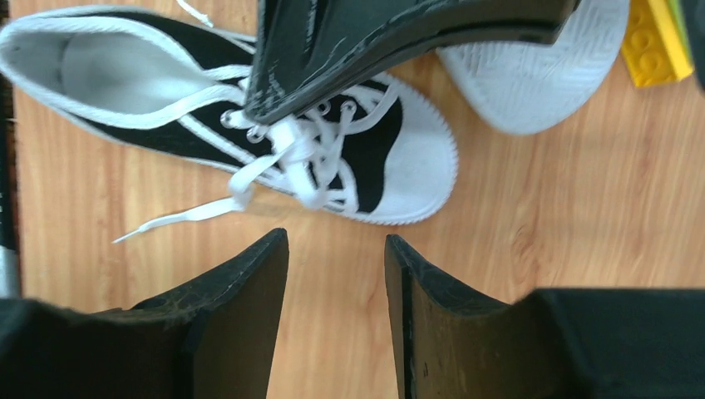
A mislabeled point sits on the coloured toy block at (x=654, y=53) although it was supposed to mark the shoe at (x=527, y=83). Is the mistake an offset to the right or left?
right
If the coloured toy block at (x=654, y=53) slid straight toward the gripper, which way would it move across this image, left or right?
left
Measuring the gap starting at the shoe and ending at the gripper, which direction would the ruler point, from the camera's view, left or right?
left
